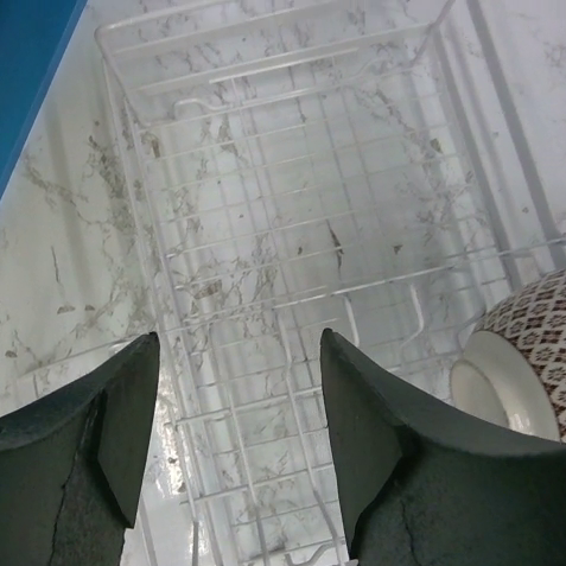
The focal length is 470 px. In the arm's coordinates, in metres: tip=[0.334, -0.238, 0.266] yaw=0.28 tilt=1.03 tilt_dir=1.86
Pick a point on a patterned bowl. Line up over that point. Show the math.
Patterned bowl: at (534, 373)
Going straight down, the gripper lands at: (248, 351)
Error right in the picture: about 0.126 m
Error up in the picture: about -0.012 m
Picture right, in the arm's axes = (cos(yaw), sin(yaw)) = (cos(0.28), sin(0.28)) = (0.961, 0.276)
Picture up, in the arm's axes = (-sin(yaw), cos(yaw)) = (-0.276, 0.961)
Move = error right * picture right + error up * picture up = 0.126 * (0.961, 0.276) + (-0.012) * (-0.276, 0.961) = (0.124, 0.023) m
Target = tip + move = (0.334, -0.238) + (0.124, 0.023) = (0.458, -0.215) m
Distance to move = sqrt(0.124^2 + 0.023^2) = 0.126 m
Already lined up (within 0.02 m)? 0.126 >= 0.02, so no
